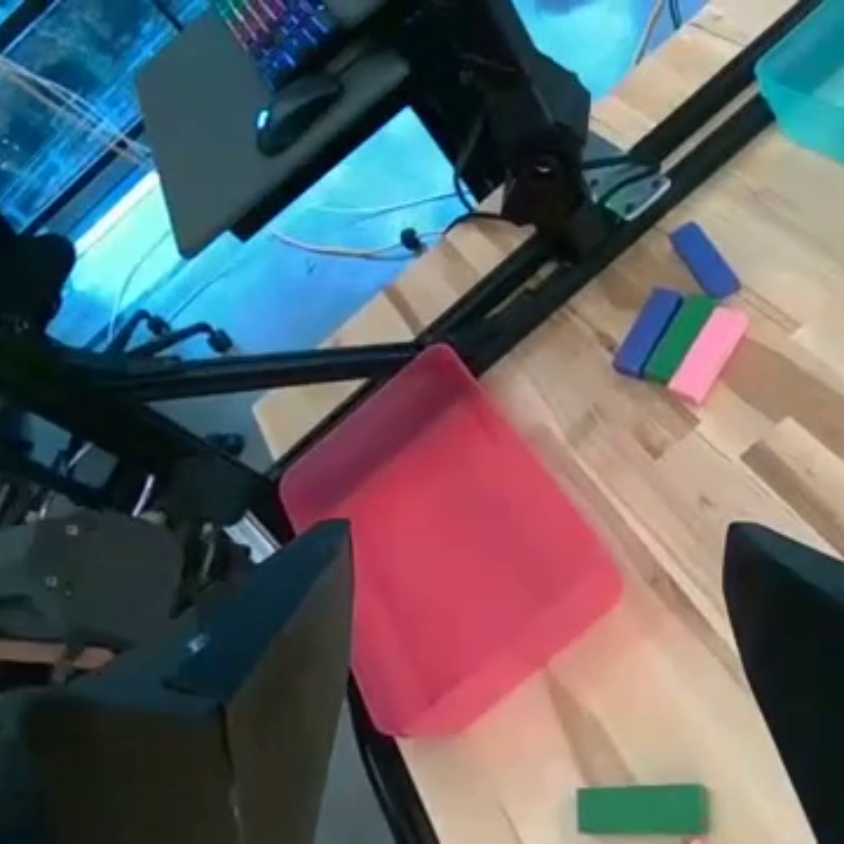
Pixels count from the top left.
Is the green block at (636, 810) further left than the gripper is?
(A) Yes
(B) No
(B)
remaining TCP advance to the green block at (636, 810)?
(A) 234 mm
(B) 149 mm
(A)
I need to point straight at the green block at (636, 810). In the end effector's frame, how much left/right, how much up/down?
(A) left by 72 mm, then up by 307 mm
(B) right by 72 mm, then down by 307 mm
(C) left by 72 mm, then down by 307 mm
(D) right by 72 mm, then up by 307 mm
(B)
